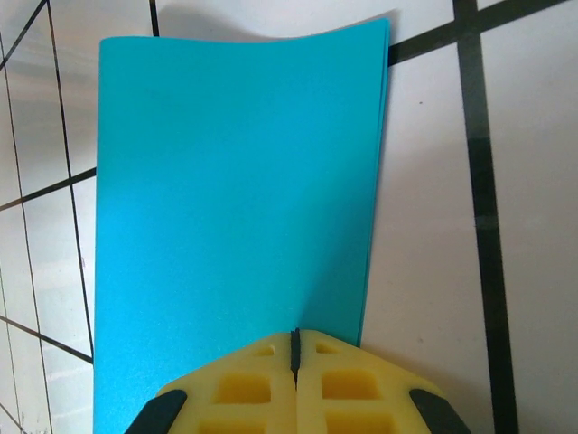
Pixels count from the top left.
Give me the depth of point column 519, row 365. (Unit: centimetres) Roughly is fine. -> 6cm.
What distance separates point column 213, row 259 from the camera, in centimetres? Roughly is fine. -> 10cm.
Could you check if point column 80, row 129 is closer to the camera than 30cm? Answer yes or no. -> Yes.
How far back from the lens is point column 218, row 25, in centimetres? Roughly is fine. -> 11cm.
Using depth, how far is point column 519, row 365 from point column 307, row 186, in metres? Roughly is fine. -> 0.06m.
